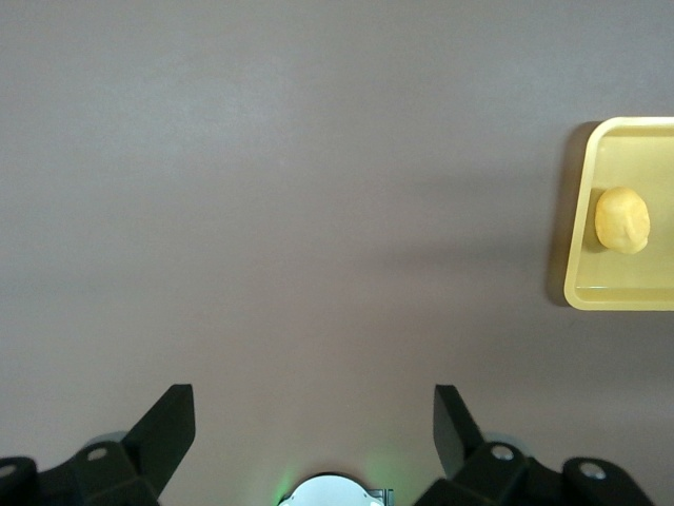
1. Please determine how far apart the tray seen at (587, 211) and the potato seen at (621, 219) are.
4.8 cm
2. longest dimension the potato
8.7 cm
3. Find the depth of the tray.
55.7 cm
